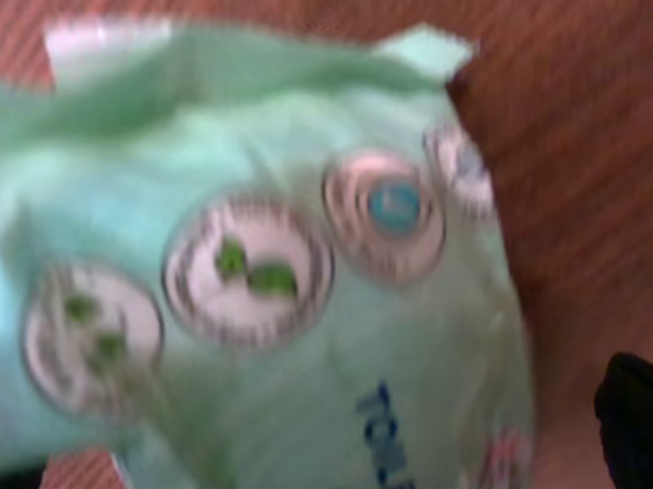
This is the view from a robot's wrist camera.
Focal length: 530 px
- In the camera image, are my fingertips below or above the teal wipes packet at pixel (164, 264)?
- below
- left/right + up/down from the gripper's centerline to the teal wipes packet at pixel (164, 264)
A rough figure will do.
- left by 1 cm / up by 5 cm
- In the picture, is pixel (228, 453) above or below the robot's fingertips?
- below
